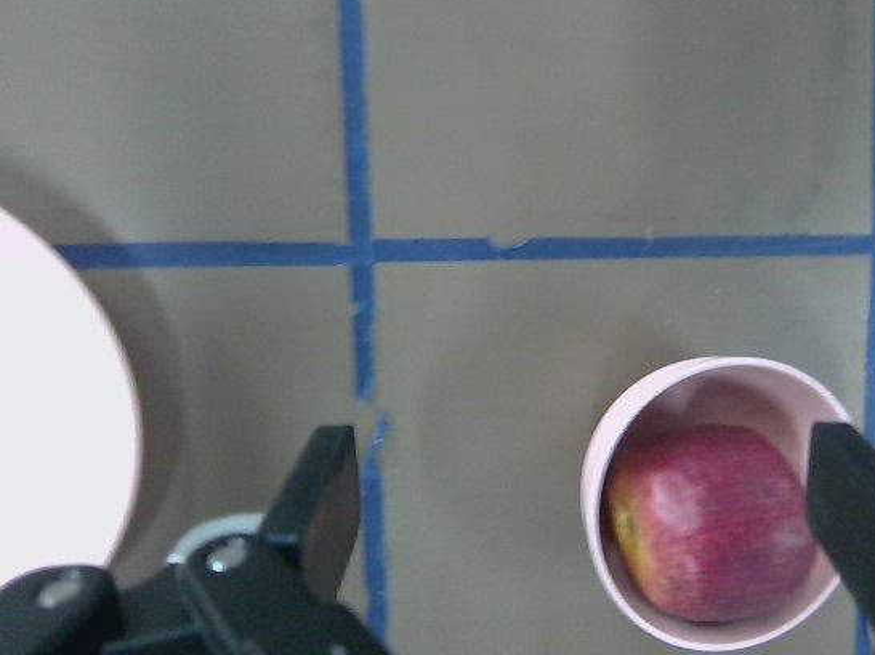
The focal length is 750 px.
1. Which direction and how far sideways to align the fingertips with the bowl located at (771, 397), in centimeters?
Should be 9 centimeters right.
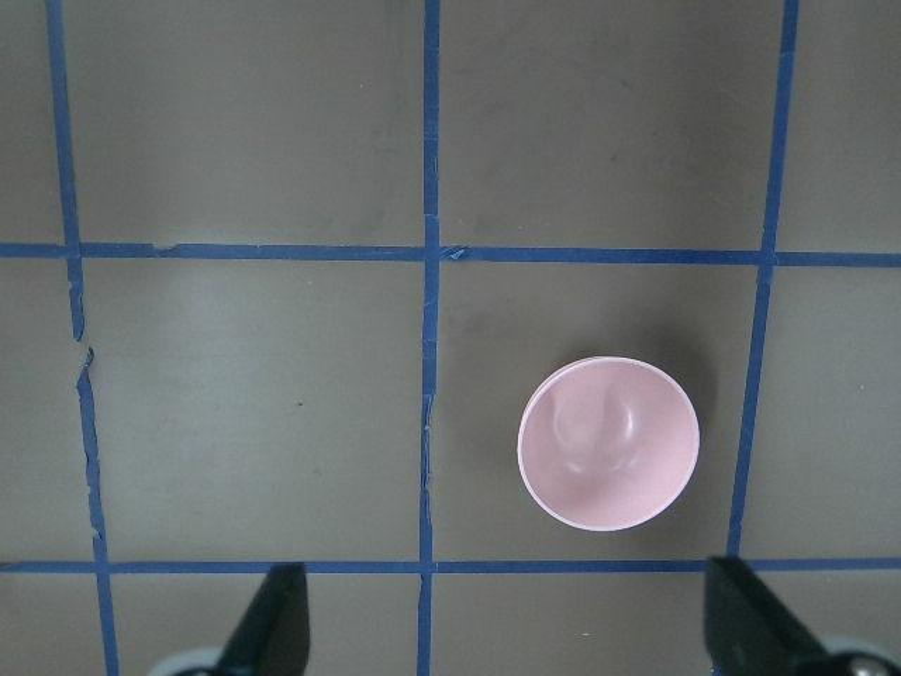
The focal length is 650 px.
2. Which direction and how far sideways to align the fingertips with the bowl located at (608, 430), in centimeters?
Should be 10 centimeters right.
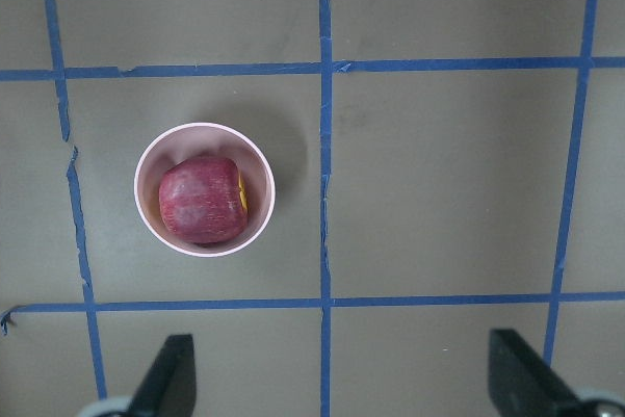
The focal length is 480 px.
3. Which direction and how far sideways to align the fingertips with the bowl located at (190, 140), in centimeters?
Should be 12 centimeters left.
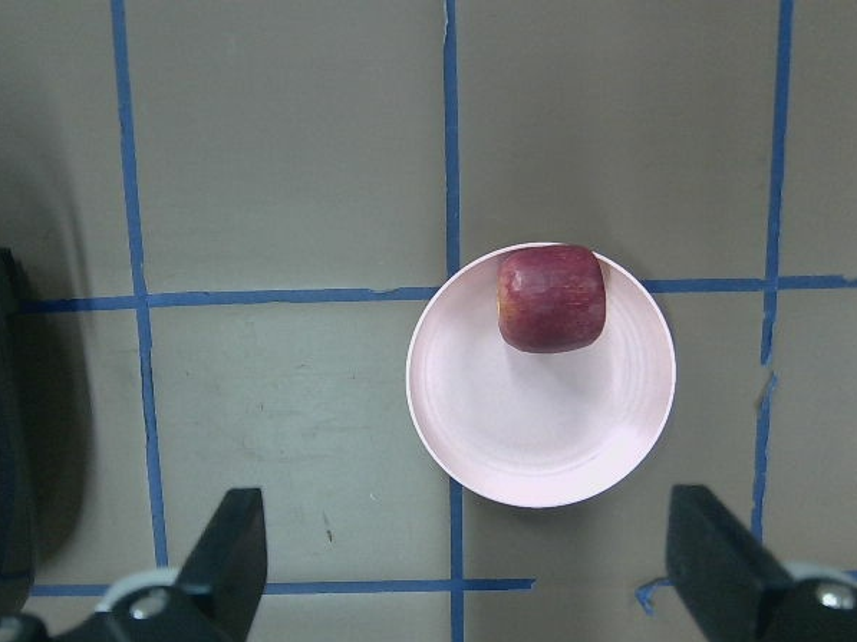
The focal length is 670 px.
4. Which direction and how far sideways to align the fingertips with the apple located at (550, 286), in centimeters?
Should be 7 centimeters right.
